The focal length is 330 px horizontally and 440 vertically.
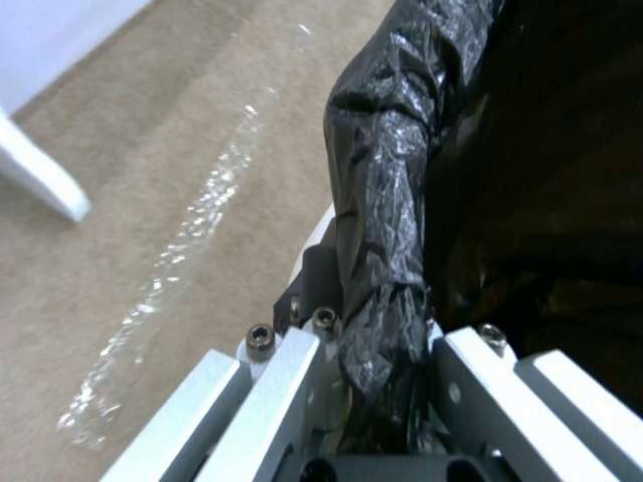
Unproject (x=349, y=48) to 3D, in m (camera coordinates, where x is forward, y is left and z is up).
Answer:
(0.761, -0.067, 0.335)

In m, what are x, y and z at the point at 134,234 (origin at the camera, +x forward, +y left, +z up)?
(0.442, 0.254, 0.005)

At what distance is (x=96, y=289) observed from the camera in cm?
40.1

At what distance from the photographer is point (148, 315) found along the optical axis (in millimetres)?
409

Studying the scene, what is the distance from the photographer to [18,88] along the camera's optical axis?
42.1 centimetres

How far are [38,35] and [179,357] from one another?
36.3 cm

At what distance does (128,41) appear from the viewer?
1.843 feet

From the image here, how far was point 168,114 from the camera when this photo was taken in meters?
0.533

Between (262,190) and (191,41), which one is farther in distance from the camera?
(191,41)

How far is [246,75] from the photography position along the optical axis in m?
0.623

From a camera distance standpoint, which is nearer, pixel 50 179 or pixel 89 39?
pixel 50 179

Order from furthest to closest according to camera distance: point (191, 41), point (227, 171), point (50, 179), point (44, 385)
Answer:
1. point (191, 41)
2. point (227, 171)
3. point (50, 179)
4. point (44, 385)

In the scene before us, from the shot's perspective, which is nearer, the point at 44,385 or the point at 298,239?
the point at 44,385

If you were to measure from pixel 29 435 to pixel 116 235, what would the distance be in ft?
0.614

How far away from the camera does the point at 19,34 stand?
1.307ft

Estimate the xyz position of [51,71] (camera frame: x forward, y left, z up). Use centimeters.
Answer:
(45.5, 37.9, 17.7)

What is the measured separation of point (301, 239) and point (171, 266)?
0.191 meters

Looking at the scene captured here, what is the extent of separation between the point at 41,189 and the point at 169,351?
0.219 m

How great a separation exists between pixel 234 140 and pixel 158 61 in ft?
0.572

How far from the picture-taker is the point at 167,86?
0.553m

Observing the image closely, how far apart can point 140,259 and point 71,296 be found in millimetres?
80

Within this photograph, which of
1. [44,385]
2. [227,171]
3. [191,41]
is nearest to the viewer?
[44,385]

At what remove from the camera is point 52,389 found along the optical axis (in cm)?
35.0
